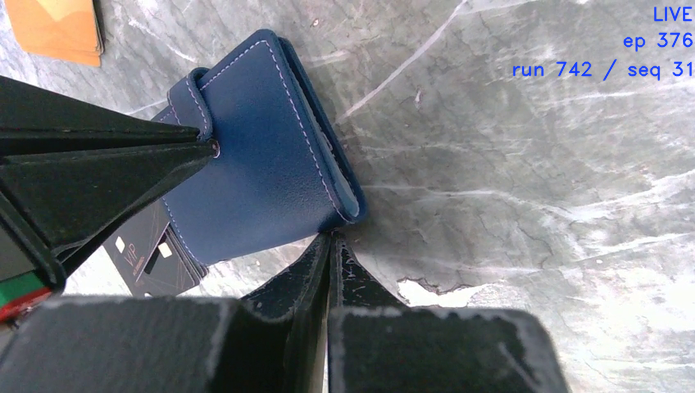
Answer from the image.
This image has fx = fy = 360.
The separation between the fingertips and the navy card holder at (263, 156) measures 0.044 metres.
